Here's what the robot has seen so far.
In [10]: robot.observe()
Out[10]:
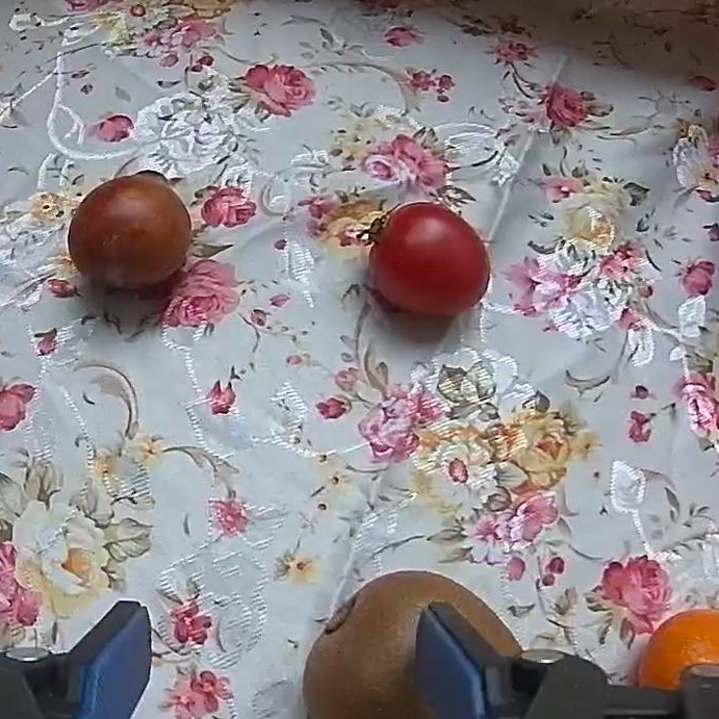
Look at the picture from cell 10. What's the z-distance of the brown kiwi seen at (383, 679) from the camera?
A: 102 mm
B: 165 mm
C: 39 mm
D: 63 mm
B: 165 mm
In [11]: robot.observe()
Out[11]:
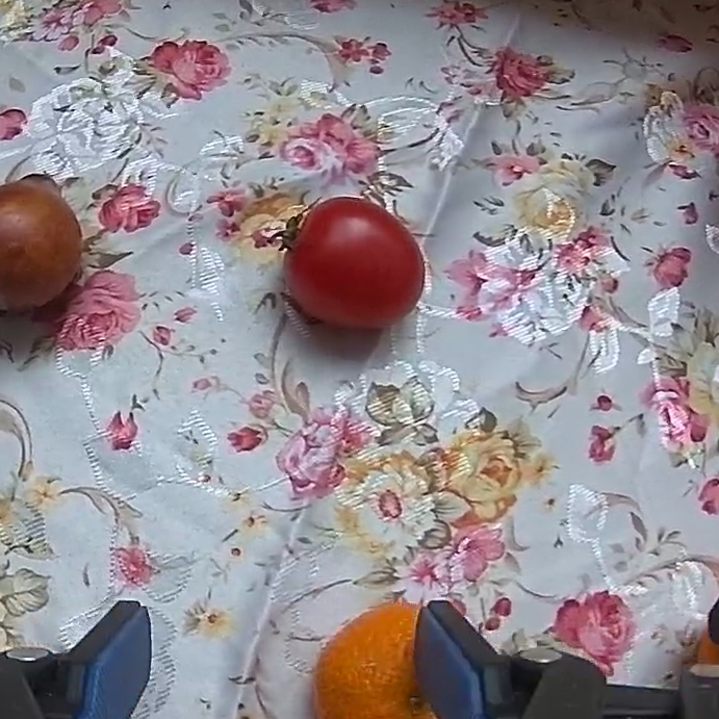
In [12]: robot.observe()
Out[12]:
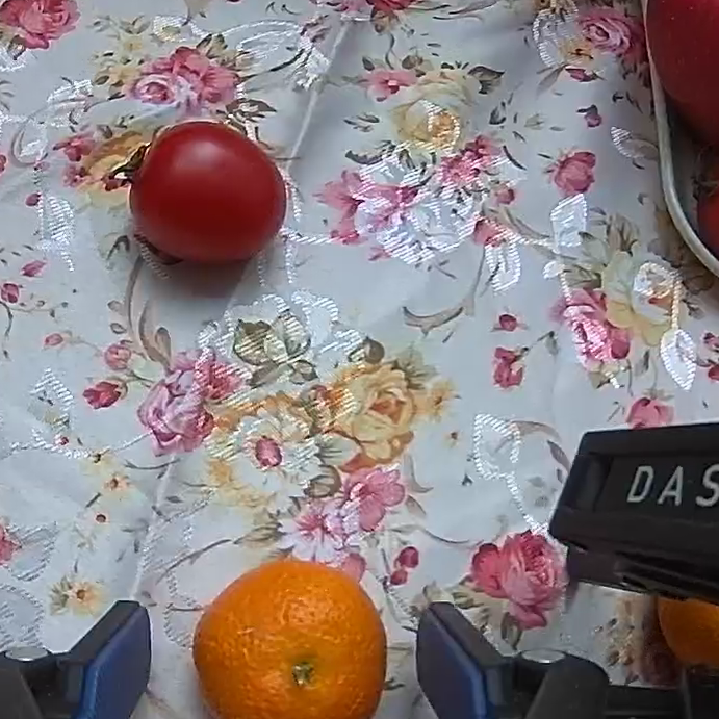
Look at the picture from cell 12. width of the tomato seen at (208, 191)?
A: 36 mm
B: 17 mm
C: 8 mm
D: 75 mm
A: 36 mm
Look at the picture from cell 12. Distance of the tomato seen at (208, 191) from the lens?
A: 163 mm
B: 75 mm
A: 163 mm
